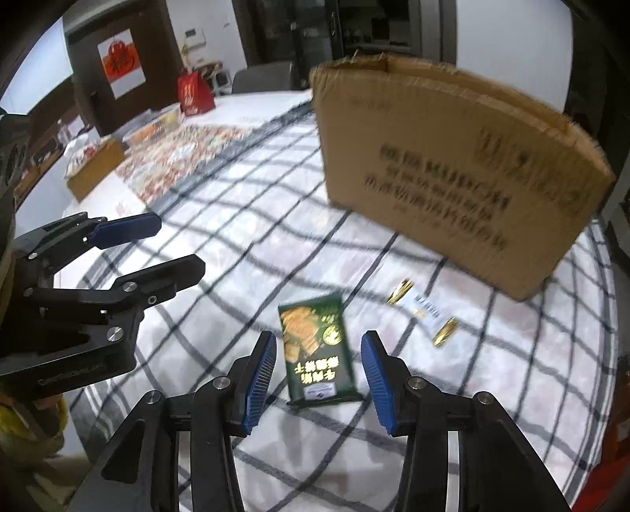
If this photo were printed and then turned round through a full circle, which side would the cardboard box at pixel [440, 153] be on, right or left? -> right
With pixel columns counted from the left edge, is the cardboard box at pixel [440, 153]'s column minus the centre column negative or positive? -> positive
